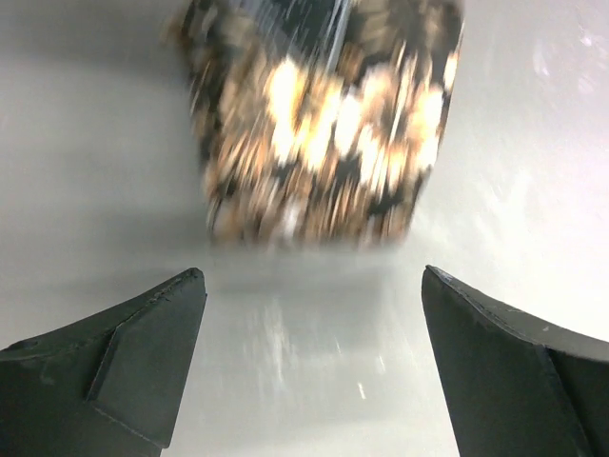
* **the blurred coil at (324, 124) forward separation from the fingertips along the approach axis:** 0.9 cm
